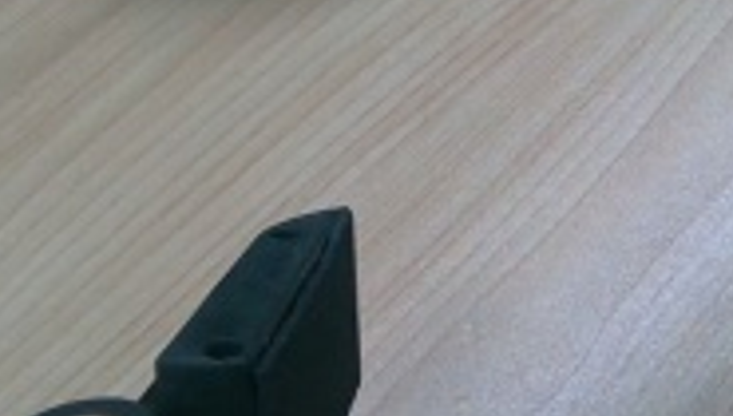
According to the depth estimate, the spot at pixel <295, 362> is 8.0 centimeters from the camera.
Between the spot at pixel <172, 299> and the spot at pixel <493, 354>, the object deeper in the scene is the spot at pixel <172, 299>.
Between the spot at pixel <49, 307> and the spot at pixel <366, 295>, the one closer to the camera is the spot at pixel <366, 295>.
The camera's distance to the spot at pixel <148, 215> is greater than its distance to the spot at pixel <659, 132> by 3.2 centimeters.
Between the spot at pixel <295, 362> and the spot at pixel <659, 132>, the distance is 10.5 centimeters.
